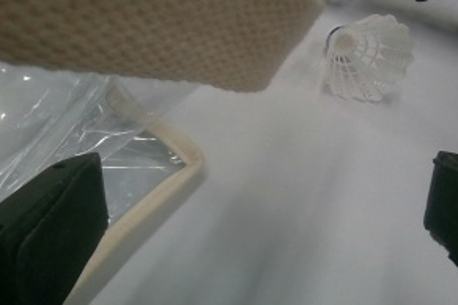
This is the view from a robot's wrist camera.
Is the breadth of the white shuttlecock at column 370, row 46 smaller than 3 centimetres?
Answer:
No.
